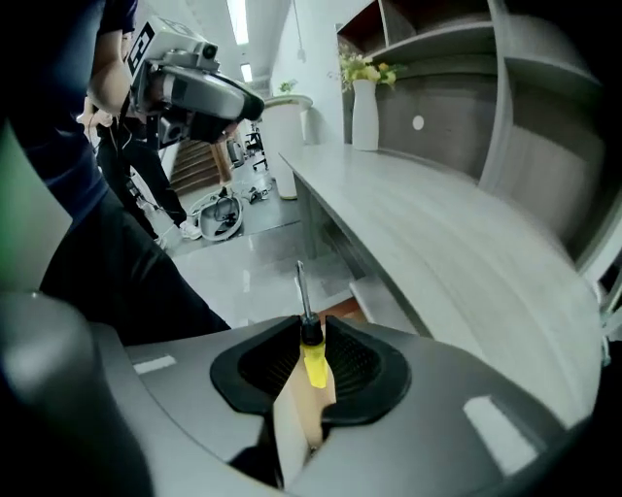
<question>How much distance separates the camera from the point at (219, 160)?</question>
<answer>about 80.0 in</answer>
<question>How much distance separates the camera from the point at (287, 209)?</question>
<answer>about 43.5 in</answer>
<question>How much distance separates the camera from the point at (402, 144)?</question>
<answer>about 17.4 in</answer>
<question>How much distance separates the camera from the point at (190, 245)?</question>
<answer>about 36.5 in</answer>
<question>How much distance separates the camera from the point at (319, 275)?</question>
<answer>about 27.7 in</answer>
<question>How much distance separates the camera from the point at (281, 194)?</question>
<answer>about 47.3 in</answer>
